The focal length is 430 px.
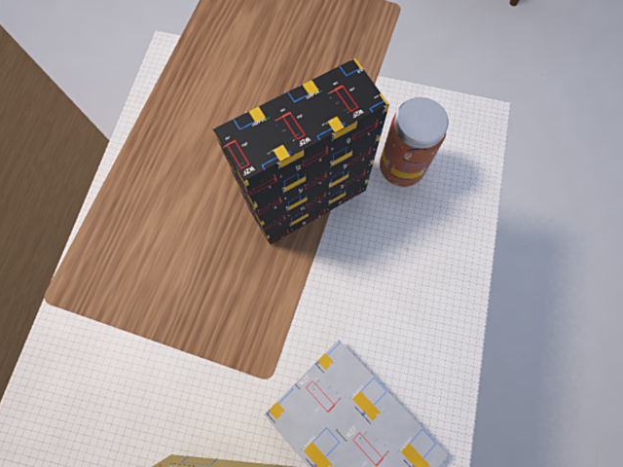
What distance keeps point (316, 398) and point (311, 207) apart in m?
0.23

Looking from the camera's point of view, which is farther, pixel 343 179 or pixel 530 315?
pixel 530 315

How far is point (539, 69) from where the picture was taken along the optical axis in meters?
1.37

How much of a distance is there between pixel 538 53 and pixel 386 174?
114.5 cm

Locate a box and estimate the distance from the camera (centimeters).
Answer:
[306, 148], 38.8 centimeters

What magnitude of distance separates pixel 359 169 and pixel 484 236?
0.21m

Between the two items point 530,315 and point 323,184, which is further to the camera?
point 530,315

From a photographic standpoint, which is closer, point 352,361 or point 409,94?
point 352,361

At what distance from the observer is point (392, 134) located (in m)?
0.51

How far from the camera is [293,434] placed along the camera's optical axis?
0.49 metres

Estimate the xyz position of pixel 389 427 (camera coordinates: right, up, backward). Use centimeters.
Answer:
(9.1, -22.6, -49.5)

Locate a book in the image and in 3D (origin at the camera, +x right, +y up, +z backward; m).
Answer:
[349,418], at (0.045, -0.216, -0.498)

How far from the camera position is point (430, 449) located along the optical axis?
48.7 centimetres

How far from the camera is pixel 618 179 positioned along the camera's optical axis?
125.1 centimetres

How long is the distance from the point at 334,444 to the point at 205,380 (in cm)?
17.3

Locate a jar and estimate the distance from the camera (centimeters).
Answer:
[413, 140], 48.6 centimeters

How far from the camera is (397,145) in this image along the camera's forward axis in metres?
0.51

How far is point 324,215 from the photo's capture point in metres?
0.59

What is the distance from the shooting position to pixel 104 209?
0.60 metres

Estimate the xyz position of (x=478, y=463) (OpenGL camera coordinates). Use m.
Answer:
(0.412, -0.568, -1.040)
